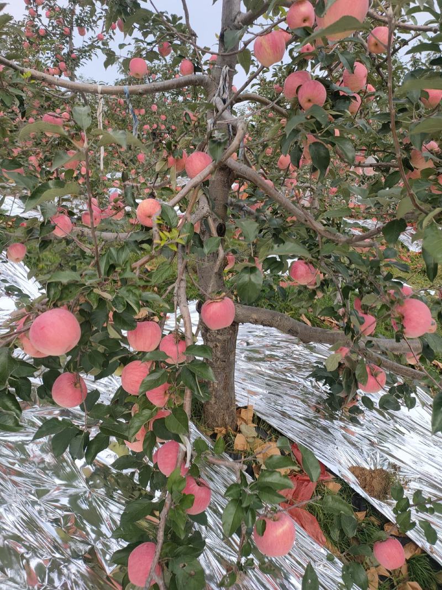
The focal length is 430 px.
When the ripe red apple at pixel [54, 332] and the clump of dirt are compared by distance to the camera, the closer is the ripe red apple.
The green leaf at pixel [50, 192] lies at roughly 592 millimeters from the camera.
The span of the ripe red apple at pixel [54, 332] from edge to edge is 75 millimeters.
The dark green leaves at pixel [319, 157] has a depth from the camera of 806 millimeters.
